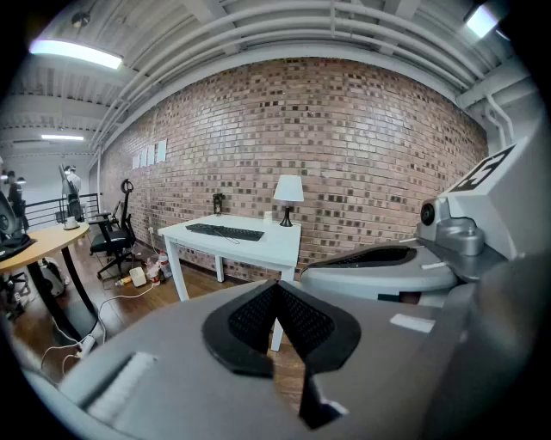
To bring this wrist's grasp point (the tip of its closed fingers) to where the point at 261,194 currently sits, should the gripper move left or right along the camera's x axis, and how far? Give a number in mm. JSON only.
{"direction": "left", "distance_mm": 126}

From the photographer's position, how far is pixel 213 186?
1.18 meters

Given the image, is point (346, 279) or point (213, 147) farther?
point (213, 147)

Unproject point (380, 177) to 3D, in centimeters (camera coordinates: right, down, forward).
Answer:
(83.5, -32.3, 84.7)

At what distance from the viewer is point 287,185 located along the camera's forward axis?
841mm

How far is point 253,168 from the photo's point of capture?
105.8cm

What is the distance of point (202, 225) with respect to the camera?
72.9 cm

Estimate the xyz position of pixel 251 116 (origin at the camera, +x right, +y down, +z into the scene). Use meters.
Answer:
(-0.207, -0.902, 0.971)

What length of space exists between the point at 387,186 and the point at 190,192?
1870 mm

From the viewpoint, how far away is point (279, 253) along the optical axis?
0.54 m

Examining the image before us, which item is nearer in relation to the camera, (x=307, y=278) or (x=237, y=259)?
(x=307, y=278)

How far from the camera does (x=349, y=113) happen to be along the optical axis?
0.80 meters

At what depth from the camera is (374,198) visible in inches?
34.87

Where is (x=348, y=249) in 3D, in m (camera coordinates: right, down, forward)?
(0.621, 0.272, 1.006)

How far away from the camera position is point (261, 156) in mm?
1025

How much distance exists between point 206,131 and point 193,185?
0.58 m

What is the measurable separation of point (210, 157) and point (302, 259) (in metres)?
1.30

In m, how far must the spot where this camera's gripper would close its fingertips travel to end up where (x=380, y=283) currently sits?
0.08

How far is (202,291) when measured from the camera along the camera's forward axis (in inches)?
46.16

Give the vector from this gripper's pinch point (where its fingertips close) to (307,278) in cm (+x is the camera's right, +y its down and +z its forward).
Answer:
(1.5, -1.1, -2.6)

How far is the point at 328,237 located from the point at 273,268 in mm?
679

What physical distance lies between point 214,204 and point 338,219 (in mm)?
1066

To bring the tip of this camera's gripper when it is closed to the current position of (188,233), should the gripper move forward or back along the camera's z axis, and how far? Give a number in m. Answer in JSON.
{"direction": "forward", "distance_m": 0.540}

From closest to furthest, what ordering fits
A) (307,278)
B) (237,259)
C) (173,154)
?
1. (307,278)
2. (237,259)
3. (173,154)

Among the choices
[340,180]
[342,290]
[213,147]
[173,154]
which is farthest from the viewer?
[173,154]

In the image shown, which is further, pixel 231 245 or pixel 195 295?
pixel 195 295

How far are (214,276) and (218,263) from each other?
0.26m
